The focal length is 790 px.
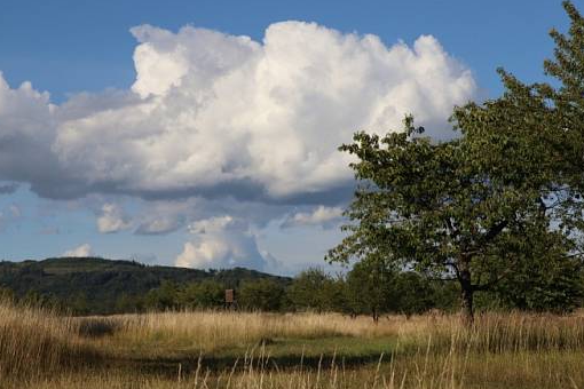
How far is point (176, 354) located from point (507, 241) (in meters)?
11.5

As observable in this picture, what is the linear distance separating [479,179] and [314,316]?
1770cm

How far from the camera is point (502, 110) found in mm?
24167

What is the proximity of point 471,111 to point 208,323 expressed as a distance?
14.6 m

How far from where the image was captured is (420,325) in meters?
30.3

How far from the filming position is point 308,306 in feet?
221

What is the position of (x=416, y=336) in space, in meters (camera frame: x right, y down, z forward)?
(3.90, 4.48, 24.85)

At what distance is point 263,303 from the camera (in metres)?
77.4

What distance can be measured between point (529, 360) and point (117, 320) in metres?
23.0

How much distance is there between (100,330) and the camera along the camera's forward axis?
35.1m

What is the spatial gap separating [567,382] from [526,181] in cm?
1020

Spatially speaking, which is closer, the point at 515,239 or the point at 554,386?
the point at 554,386

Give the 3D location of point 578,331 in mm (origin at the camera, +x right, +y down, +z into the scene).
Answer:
(7948, 3808, 22192)

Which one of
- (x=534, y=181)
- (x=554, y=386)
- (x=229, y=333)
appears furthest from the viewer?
(x=229, y=333)

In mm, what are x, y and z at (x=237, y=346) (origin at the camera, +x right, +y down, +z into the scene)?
(-2213, 6178, 31813)

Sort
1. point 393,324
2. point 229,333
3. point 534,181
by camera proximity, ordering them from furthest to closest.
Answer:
point 393,324
point 229,333
point 534,181

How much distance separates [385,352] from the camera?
24025mm

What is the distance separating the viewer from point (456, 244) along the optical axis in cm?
2509

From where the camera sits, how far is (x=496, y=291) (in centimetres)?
2624

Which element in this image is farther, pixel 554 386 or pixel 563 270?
pixel 563 270

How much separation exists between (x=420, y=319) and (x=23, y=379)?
97.3 ft

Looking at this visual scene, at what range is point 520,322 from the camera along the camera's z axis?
73.3ft

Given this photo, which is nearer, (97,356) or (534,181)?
(97,356)
